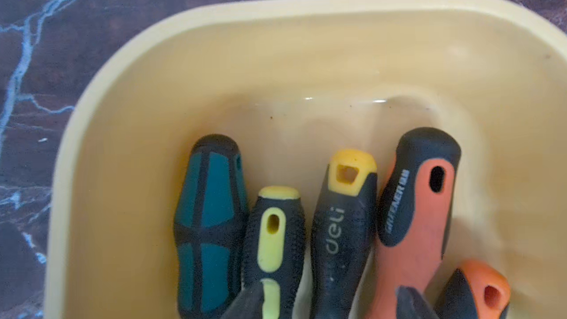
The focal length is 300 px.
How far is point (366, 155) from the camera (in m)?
0.13
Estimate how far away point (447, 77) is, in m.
0.13
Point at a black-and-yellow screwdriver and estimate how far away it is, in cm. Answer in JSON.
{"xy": [342, 238], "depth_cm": 11.9}
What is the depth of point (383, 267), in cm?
12.1
